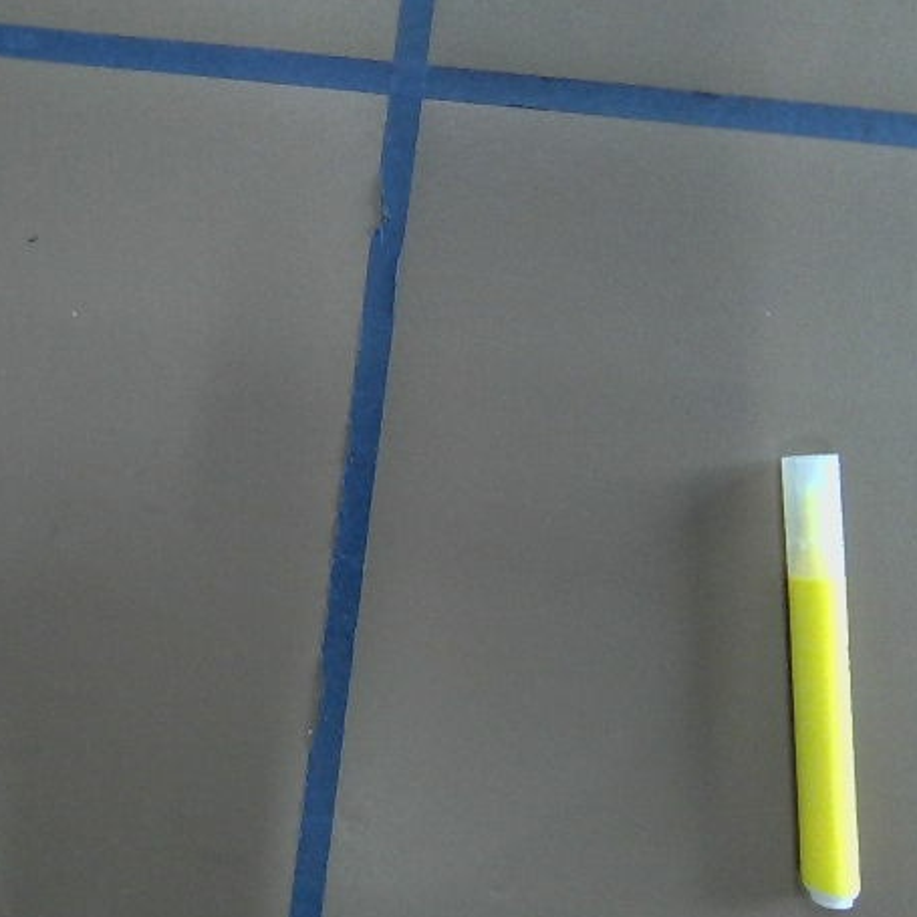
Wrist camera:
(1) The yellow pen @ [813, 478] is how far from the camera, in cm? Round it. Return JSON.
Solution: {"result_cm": 28}
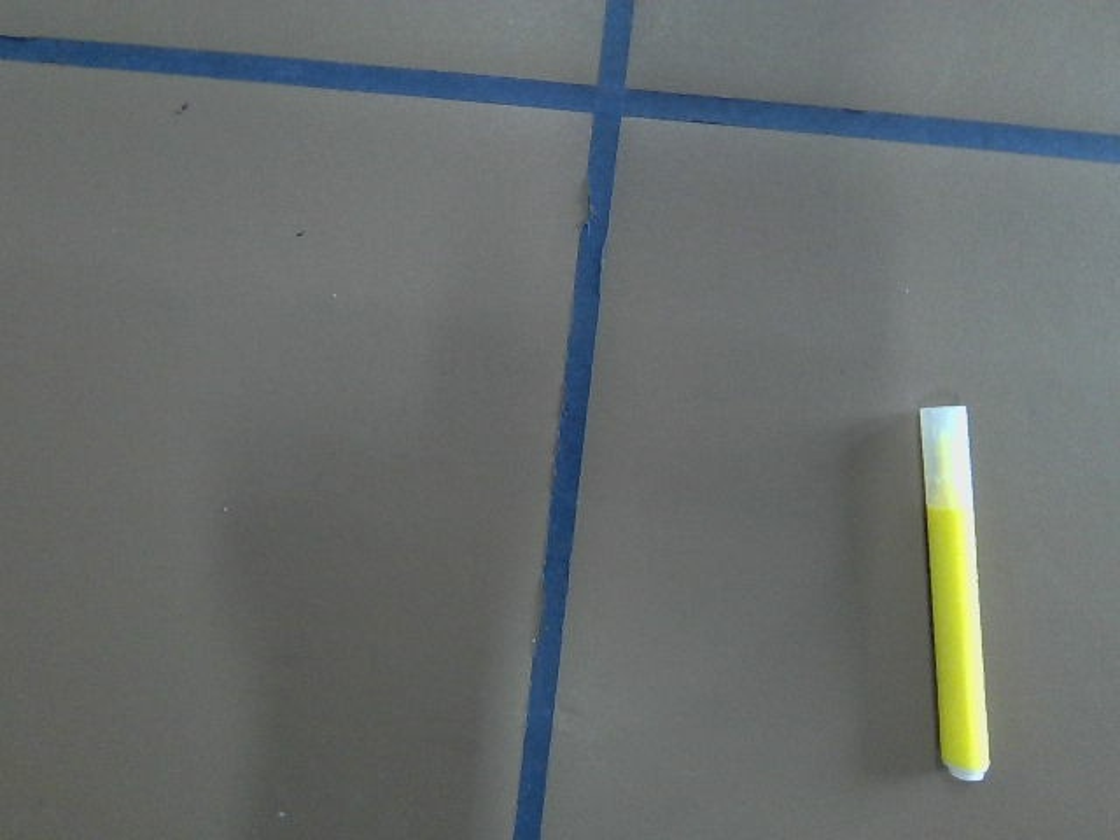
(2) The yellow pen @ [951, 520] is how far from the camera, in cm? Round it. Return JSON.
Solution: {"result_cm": 29}
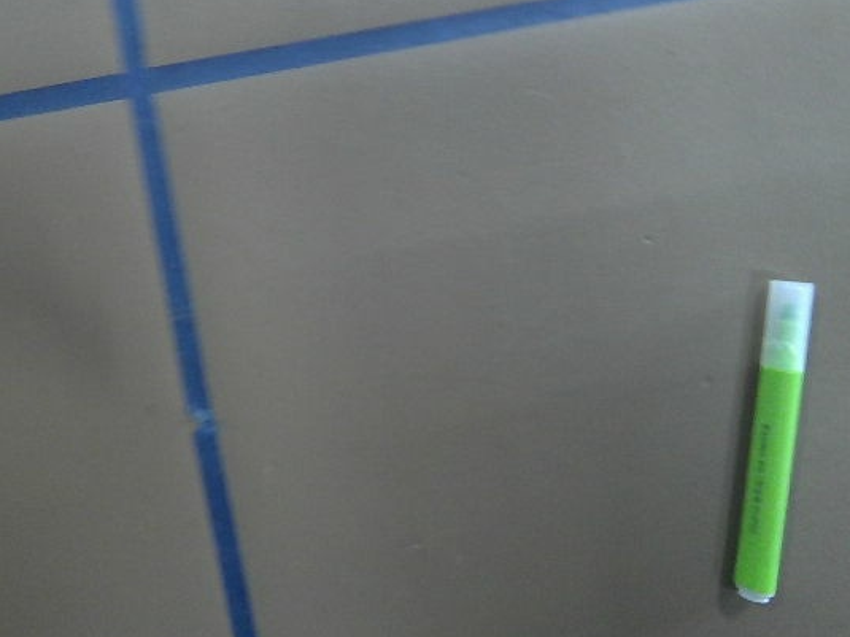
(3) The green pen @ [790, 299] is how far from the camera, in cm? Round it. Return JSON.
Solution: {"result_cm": 31}
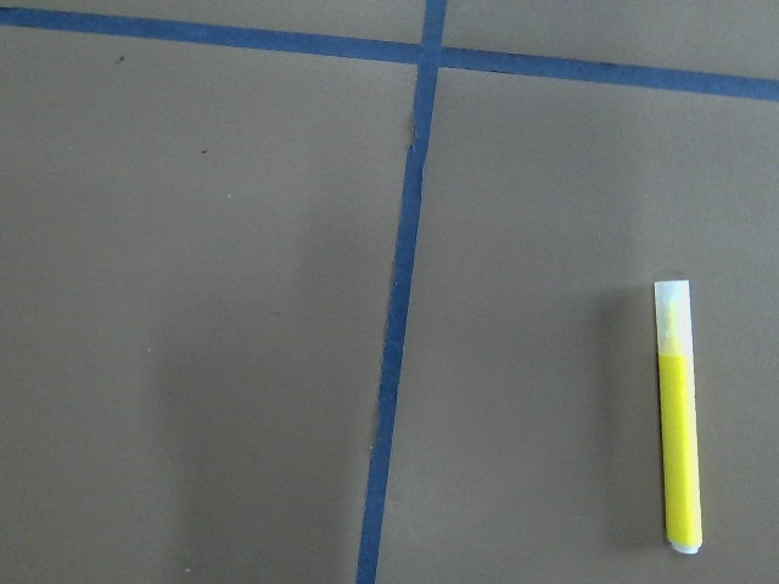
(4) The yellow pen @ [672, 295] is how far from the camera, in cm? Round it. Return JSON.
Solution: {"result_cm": 28}
